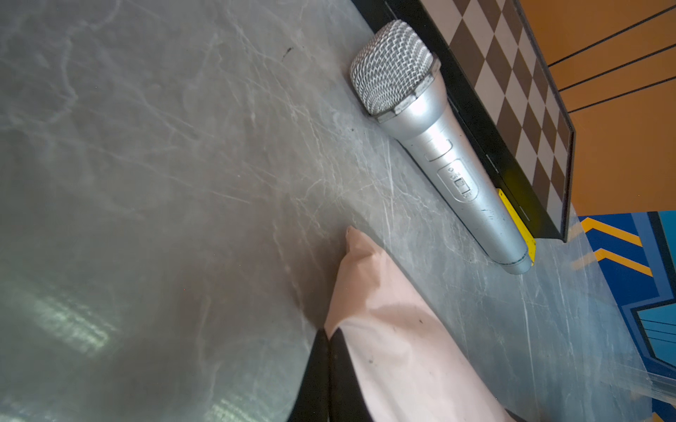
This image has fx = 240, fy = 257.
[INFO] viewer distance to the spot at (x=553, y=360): 29.3 centimeters
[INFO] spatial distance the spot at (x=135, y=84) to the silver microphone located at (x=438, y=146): 16.3 centimeters
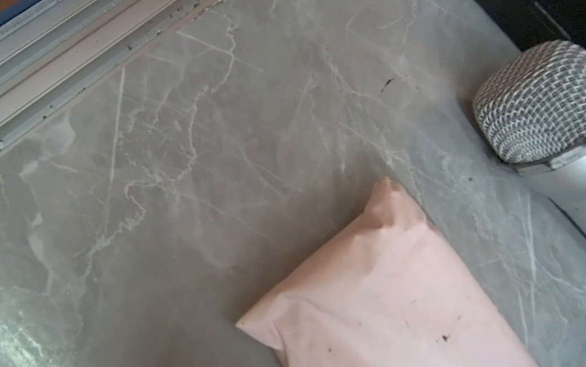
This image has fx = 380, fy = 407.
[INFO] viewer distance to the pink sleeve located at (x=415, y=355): 14.8 centimeters
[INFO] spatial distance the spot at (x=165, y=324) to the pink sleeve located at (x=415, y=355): 9.3 centimeters
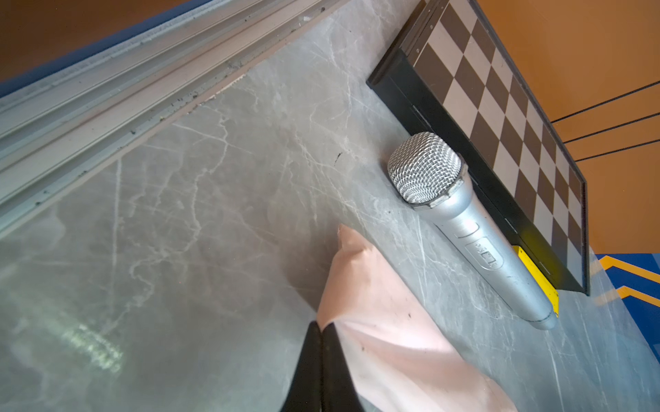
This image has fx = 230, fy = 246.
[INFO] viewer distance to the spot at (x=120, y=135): 12.2 centimeters
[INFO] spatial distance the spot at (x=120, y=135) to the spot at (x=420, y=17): 22.1 centimeters
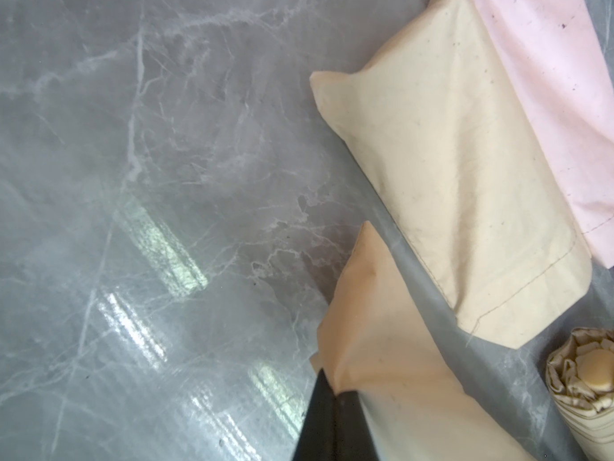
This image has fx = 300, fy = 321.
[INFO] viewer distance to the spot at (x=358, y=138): 12.8 centimeters
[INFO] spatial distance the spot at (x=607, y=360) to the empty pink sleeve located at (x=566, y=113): 12.8 centimeters
